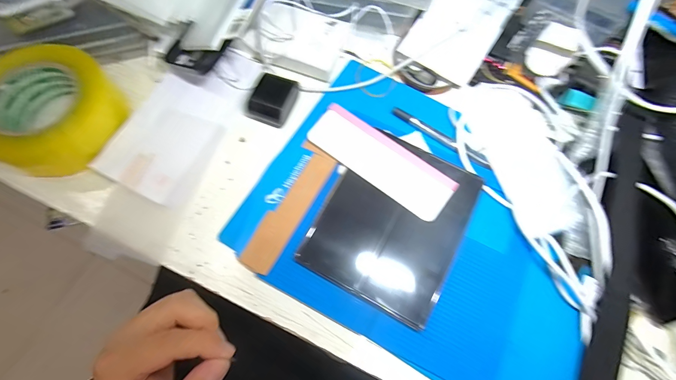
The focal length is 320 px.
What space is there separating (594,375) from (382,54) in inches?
14.68

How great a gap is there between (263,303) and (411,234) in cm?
14.8

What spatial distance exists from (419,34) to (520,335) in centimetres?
33.0

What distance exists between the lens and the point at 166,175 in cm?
32.0

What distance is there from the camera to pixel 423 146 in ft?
1.11

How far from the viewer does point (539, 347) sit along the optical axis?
0.914 ft

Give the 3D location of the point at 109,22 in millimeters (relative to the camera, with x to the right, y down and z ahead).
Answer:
(-248, -182, 351)

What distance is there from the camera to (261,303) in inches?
11.29

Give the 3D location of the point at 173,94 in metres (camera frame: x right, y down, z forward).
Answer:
(-0.180, -0.105, 0.354)

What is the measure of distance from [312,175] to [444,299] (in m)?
0.17

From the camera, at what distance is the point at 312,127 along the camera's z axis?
0.34 metres

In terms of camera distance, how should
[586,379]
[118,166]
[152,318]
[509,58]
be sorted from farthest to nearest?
[509,58], [118,166], [586,379], [152,318]

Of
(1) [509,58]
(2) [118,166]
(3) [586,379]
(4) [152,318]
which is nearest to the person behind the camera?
(4) [152,318]

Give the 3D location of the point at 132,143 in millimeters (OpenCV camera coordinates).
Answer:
(-210, -48, 330)

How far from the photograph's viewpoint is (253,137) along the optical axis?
13.71 inches

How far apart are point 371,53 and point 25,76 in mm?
360

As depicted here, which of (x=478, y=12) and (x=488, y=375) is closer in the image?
(x=488, y=375)

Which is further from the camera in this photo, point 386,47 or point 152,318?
point 386,47

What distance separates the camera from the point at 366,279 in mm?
286

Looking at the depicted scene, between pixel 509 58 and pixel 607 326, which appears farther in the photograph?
pixel 509 58

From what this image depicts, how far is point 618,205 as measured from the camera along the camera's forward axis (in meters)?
0.30

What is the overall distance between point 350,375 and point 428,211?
0.892ft

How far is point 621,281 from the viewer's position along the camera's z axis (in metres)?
0.28
